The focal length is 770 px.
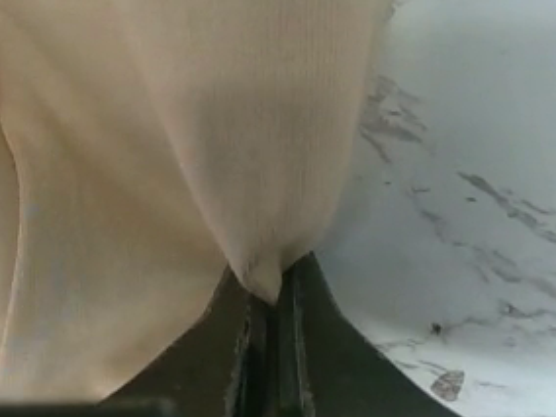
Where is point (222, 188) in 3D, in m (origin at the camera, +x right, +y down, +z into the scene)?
(-0.009, -0.003, 0.131)

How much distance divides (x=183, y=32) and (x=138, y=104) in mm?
21

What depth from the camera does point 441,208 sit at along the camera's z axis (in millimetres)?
129

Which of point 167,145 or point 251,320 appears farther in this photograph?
point 167,145

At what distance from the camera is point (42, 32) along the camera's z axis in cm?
13.6

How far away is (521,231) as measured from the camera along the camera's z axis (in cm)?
12.5

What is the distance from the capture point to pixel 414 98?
0.12m

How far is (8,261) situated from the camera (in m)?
0.16

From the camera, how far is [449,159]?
0.400 feet

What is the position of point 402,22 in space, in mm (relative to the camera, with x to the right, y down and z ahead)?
(18, -27, 110)

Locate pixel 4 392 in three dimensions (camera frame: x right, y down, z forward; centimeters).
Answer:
(-6.0, 4.0, 17.0)

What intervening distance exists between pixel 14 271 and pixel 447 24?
10.0 cm

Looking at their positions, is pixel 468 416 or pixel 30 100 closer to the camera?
pixel 468 416

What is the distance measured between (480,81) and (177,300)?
7.9 centimetres

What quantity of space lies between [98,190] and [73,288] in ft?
0.07

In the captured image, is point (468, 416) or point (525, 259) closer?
point (468, 416)

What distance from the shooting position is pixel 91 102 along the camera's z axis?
0.464ft

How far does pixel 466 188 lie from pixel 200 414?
0.220ft

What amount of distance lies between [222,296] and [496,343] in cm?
5.8

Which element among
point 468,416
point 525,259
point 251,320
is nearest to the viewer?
point 468,416

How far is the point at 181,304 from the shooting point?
160 millimetres

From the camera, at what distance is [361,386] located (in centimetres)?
8.3

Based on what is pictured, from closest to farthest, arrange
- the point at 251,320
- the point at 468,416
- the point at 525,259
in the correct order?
the point at 468,416
the point at 251,320
the point at 525,259
